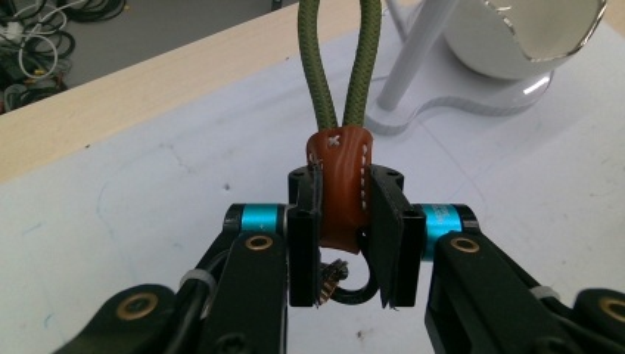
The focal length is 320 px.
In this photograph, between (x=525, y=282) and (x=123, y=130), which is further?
(x=123, y=130)

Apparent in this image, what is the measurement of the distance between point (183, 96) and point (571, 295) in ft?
1.283

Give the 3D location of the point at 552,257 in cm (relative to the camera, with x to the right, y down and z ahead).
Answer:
(21.0, 7.0, 27.8)

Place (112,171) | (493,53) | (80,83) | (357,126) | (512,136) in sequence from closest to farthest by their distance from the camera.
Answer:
1. (357,126)
2. (112,171)
3. (493,53)
4. (512,136)
5. (80,83)

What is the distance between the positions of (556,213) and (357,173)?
288 mm

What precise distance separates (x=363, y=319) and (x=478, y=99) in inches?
9.32

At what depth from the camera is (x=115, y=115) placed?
0.957 feet

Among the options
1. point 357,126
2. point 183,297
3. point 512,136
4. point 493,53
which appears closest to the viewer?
point 183,297

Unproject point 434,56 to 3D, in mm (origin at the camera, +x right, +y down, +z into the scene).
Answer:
(126, -125, 330)

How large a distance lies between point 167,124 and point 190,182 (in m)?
0.059

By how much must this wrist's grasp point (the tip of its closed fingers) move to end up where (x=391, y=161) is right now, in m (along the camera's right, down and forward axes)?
(0.063, -0.022, 0.181)

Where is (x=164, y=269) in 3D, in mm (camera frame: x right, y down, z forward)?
(-110, 69, 237)

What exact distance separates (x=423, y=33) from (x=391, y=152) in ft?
0.358

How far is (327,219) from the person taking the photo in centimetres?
10.2

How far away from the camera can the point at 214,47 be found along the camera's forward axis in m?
0.342

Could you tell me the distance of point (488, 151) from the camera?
313 mm

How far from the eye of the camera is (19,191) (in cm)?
24.4

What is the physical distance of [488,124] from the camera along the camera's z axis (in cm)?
32.5

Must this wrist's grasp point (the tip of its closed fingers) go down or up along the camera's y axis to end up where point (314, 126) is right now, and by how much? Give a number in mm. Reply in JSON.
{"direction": "up", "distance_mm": 55}

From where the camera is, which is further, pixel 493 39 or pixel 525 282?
pixel 493 39

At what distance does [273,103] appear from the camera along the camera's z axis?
0.302m

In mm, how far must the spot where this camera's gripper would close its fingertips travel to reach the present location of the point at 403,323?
176

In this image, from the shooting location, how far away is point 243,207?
0.088m

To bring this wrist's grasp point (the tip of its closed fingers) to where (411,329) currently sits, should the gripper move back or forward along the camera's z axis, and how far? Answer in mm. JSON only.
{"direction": "forward", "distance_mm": 129}

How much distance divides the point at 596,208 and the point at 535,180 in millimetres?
62

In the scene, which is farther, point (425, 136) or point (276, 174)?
point (425, 136)

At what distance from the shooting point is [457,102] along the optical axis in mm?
322
